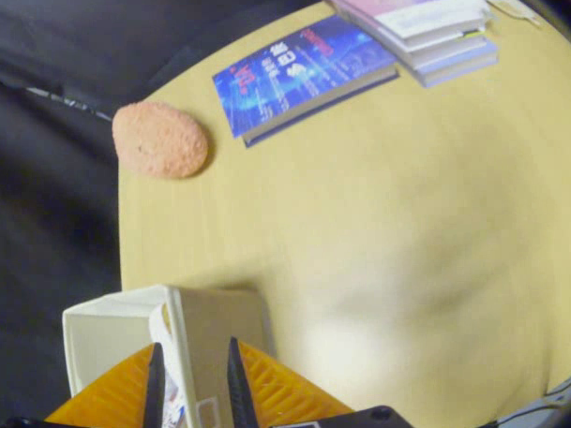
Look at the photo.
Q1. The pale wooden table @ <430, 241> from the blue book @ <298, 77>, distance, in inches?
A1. 14.7 inches

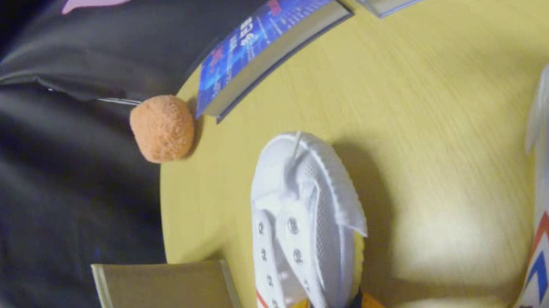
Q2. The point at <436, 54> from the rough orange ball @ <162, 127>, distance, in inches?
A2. 18.1 inches

